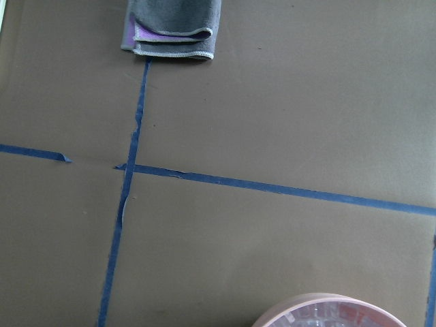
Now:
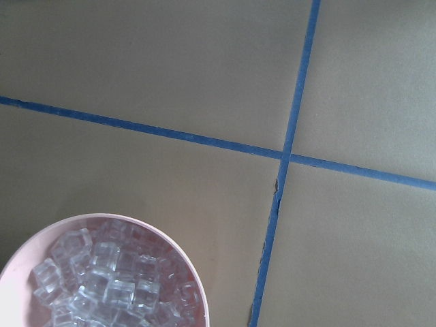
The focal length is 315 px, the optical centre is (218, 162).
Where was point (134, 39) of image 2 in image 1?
[287, 105]
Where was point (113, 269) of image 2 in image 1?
out of view
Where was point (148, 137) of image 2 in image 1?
[310, 202]
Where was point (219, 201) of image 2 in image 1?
[382, 261]
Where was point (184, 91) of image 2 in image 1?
[340, 155]
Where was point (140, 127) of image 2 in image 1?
[301, 192]
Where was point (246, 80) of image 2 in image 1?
[398, 141]
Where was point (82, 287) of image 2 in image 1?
out of view
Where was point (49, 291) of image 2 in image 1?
out of view
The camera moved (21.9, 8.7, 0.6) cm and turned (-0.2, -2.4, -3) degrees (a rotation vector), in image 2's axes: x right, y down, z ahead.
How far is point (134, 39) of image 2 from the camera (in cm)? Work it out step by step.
Match in image 1: (287, 105)
Lens distortion: small
Corrected for the turn = (287, 105) rotated by (0.2, 2.4, 3) degrees = (304, 107)
Parallax in x = 304 − 134 = 170 px
Pixels from centre = 304 − 218 = 86 px
Depth = (focal length × move right − pixels from centre × move ahead) ÷ parallax = (315 × 21.9 − 86 × 0.6) ÷ 170 = (6898.5 − 51.6) ÷ 170 = 6846.9 ÷ 170 = 40.3 cm
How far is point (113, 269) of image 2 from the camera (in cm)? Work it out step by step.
Match in image 1: out of view, so can't triangulate
Depth by eye ≈ 32.5 cm
